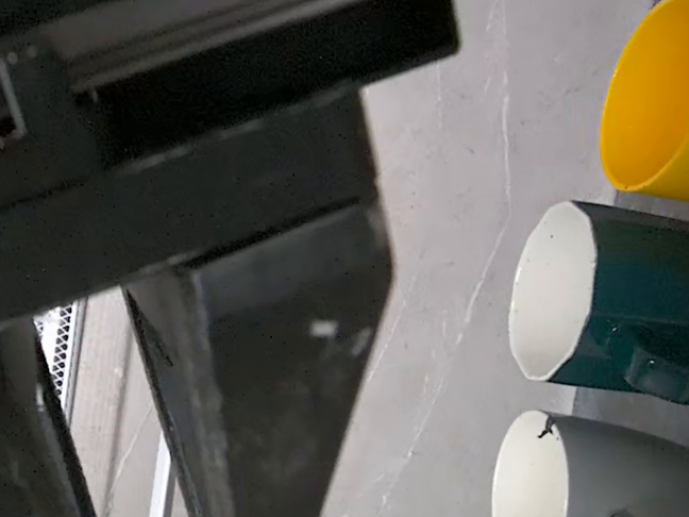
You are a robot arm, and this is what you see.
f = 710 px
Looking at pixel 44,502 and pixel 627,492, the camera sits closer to pixel 44,502.
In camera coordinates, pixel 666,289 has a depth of 37 cm.
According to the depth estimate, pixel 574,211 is 39 cm from the camera.
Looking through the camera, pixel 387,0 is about 8 cm away.
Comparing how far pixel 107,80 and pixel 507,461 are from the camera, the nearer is pixel 107,80.
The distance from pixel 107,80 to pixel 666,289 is 34 cm.
